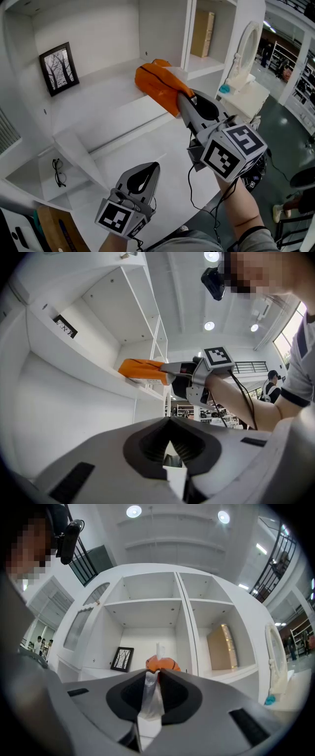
- How far is pixel <176, 328> to the pack @ <140, 369>?
- 409.5 centimetres
- Roughly how far is pixel <226, 357> from pixel <231, 329> in the actual scene?
- 502.3 centimetres
- what depth is pixel <176, 328> at
- 345.8 centimetres
- Which is nearer to us in this shot, the pack @ <140, 369> or pixel <226, 357>?
- pixel <226, 357>
- Figure out whether pixel <91, 413> or pixel <160, 325> is nearer the camera.
- pixel <91, 413>
- Tell me the distance from the camera to pixel <231, 329>.
- 278.5 centimetres
- How distant is pixel <141, 382> from pixel <207, 417>?
- 426.6 centimetres
